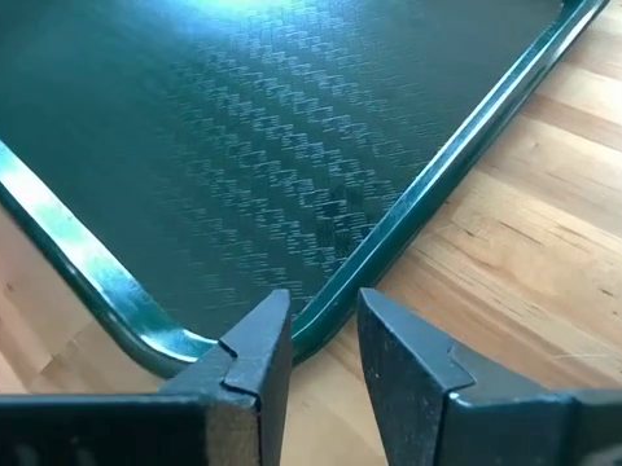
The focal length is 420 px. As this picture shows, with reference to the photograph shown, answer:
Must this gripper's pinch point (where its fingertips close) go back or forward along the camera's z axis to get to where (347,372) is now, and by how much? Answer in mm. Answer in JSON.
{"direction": "forward", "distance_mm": 70}

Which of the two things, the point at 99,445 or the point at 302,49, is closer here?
the point at 99,445

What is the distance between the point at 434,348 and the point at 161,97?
265mm

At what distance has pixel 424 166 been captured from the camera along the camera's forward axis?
222mm

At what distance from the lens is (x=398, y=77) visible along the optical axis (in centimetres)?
25.5

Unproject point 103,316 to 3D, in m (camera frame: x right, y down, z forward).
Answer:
(-0.094, 0.038, 0.185)

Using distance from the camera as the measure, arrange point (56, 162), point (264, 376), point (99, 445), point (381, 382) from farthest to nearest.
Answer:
point (56, 162) → point (381, 382) → point (264, 376) → point (99, 445)

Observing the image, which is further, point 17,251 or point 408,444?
point 17,251

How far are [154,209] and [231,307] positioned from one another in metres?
0.079

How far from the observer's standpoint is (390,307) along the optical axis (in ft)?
0.307

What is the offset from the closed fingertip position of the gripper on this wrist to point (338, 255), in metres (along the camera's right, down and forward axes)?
(0.008, -0.008, 0.095)

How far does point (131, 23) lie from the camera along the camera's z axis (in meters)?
0.328

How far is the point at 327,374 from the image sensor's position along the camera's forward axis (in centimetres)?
18.0

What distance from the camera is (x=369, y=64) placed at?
0.869 ft

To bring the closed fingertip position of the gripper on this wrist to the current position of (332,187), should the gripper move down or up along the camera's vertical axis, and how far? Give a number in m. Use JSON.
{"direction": "up", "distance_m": 0.043}

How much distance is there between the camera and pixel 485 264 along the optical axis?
0.193m

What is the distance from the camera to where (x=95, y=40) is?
12.80 inches

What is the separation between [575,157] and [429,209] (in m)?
0.086

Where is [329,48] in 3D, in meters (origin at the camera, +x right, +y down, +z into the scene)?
(0.012, -0.121, 0.277)

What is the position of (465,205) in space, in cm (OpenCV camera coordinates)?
(7.5, -1.4, 21.0)

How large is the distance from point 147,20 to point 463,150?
27.2 cm

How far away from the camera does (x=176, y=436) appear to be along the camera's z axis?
0.113ft

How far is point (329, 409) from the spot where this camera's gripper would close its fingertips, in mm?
84

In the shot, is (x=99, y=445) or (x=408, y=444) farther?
(x=408, y=444)

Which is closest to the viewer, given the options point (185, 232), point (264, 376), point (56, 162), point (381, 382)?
point (264, 376)

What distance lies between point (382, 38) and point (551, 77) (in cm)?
10.1

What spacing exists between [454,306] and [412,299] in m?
0.018
